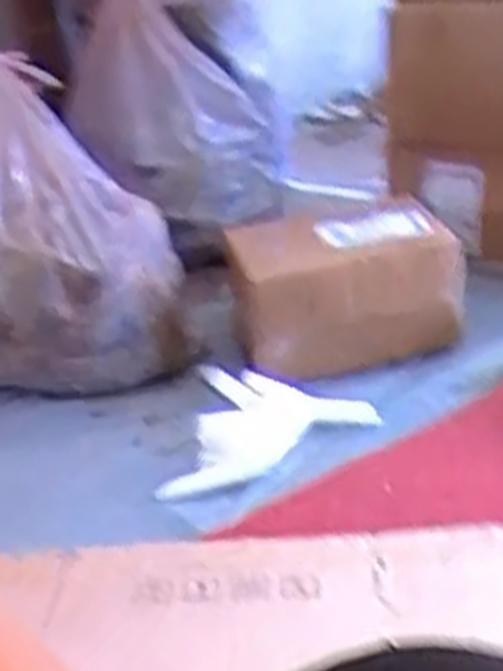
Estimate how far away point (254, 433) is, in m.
1.363
